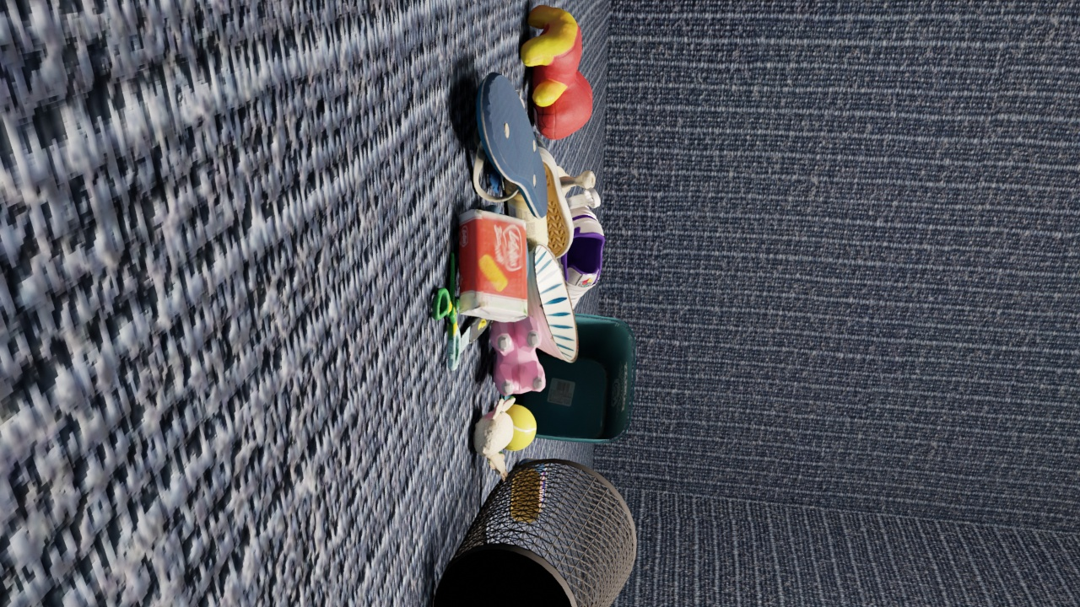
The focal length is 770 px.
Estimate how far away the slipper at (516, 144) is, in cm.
92.0
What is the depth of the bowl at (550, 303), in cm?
111.3
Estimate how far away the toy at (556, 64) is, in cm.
121.8
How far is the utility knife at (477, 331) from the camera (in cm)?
95.1
